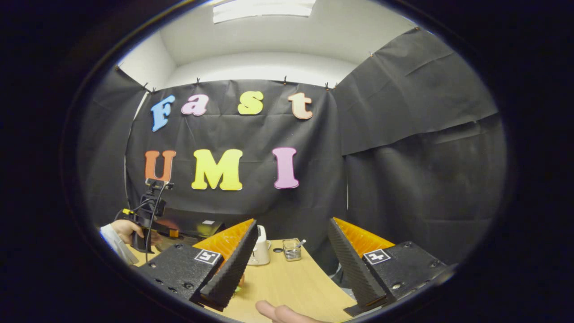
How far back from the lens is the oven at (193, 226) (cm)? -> 51.1 centimeters or so.
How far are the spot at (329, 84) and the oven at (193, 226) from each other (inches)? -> Around 66.2 inches.
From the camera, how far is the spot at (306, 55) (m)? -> About 1.317 meters from the camera.
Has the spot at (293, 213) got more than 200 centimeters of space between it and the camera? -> no
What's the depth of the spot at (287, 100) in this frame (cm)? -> Looks like 110.0 centimeters.
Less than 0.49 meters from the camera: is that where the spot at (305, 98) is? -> no
